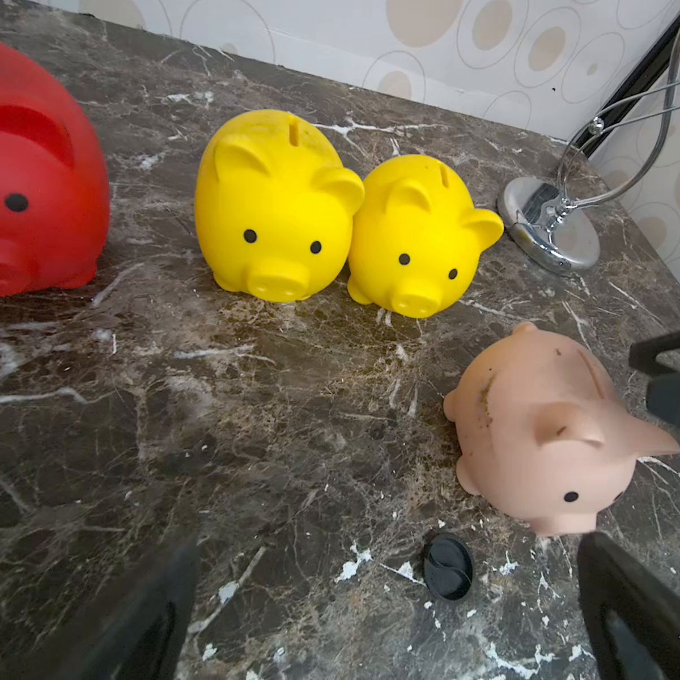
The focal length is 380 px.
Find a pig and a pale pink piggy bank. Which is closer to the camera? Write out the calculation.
Pig: at (421, 239), depth ≈ 24.8 cm
Pale pink piggy bank: at (553, 440), depth ≈ 19.4 cm
Comparison: 19.4 < 24.8
Answer: pale pink piggy bank
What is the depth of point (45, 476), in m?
0.185
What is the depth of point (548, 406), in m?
0.208
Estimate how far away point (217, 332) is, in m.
0.255
